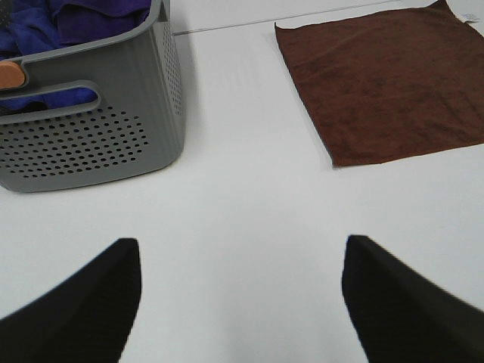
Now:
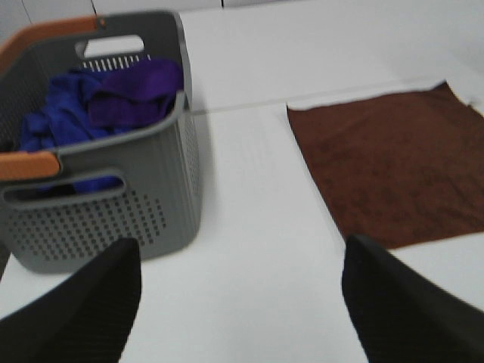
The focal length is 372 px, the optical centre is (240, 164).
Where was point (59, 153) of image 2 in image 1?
[22, 61]
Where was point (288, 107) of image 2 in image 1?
[276, 26]
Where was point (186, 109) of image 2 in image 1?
[163, 18]
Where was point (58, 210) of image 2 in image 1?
[30, 126]
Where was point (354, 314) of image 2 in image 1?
on the gripper
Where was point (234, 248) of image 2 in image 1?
[219, 168]
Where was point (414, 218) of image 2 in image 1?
[402, 135]
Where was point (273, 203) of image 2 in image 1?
[259, 124]
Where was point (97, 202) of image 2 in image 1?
[71, 117]
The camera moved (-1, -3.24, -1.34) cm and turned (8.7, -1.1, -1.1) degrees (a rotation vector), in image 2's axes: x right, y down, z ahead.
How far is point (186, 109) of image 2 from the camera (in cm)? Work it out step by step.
Match in image 1: (163, 18)
Lens distortion: small
Corrected for the turn = (163, 18) rotated by (-8.7, 1.1, 1.1) degrees = (176, 79)
Shift in y = 79 − 109 = -30 px
Pixels from centre = 79 − 164 = -85 px
Depth = (focal length × move down − pixels from centre × move ahead) ÷ shift = (372 × (-3.24) − (-85) × (-1.34)) ÷ (-30) = (-1205.28 − 113.9) ÷ (-30) = -1319.18 ÷ (-30) = 44.0 cm
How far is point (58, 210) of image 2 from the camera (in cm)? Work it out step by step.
Match in image 1: (30, 126)
Lens distortion: small
Corrected for the turn = (30, 126) rotated by (-8.7, 1.1, 1.1) degrees = (40, 179)
Shift in y = 179 − 210 = -31 px
Pixels from centre = 179 − 164 = 15 px
Depth = (focal length × move down − pixels from centre × move ahead) ÷ shift = (372 × (-3.24) − 15 × (-1.34)) ÷ (-31) = (-1205.28 − (-20.1)) ÷ (-31) = -1185.18 ÷ (-31) = 38.2 cm
